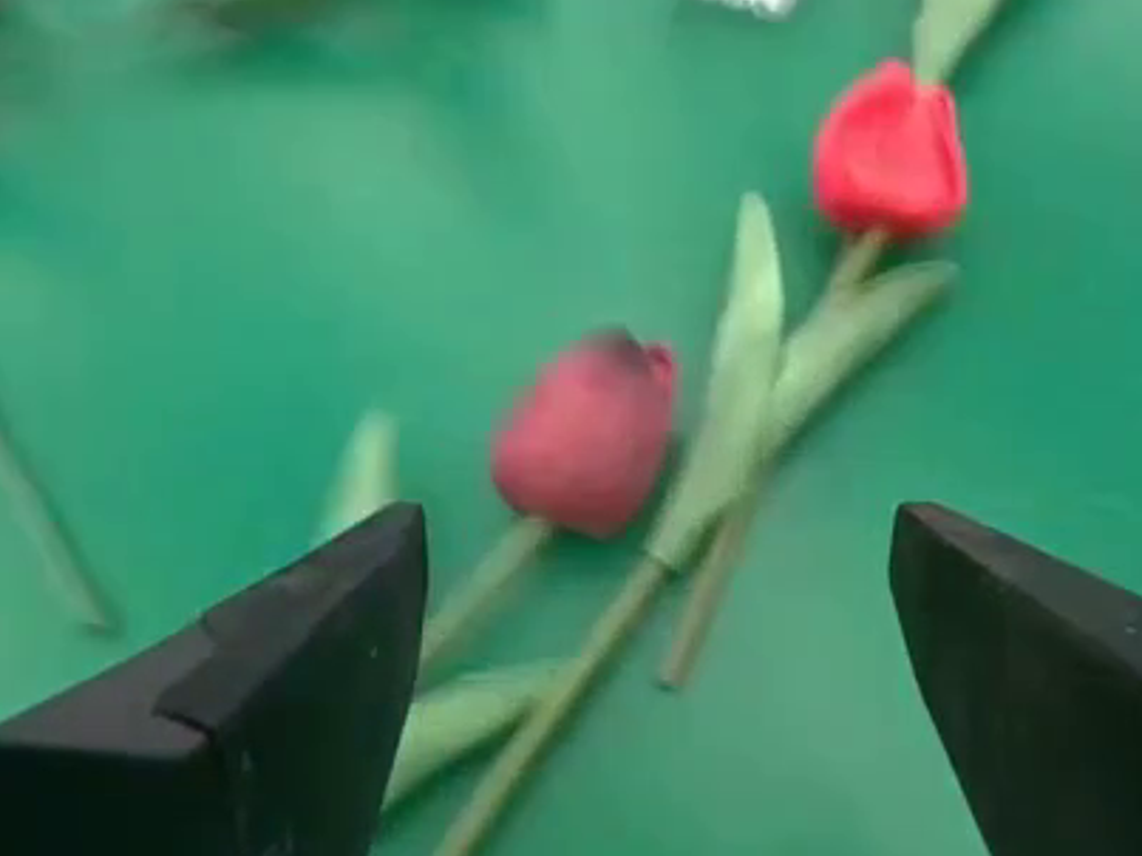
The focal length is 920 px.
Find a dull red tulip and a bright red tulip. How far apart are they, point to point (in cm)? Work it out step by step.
Dull red tulip: pixel (588, 432), depth: about 18.6 cm
Bright red tulip: pixel (894, 154), depth: about 22.5 cm
Offset across the image: about 10.0 cm
Depth offset = 22.5 - 18.6 = 3.9 cm
Total distance = sqrt(offset across the image^2 + depth offset^2) = sqrt(10.0^2 + 3.9^2) = 10.7 cm
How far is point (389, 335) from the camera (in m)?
0.251
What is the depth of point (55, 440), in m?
0.249
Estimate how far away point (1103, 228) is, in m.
0.234
